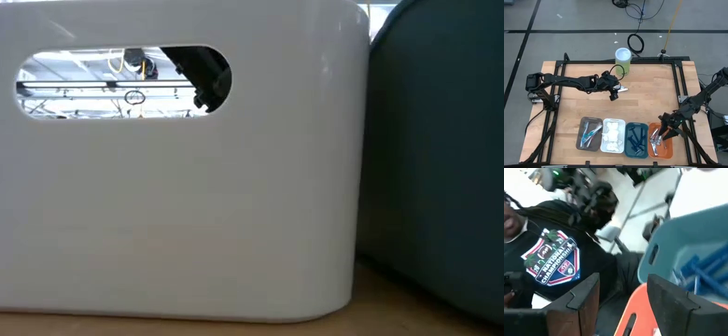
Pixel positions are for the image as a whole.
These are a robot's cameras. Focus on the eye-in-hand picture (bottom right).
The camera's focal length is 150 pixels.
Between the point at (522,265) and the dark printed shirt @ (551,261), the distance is 11.6 centimetres.
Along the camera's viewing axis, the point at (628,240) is 219.6 centimetres out.
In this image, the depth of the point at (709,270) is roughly 25.7 centimetres.
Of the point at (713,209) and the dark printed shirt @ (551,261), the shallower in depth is the point at (713,209).
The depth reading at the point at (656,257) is 28.7 centimetres.
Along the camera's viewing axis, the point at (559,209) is 69.6 centimetres out.
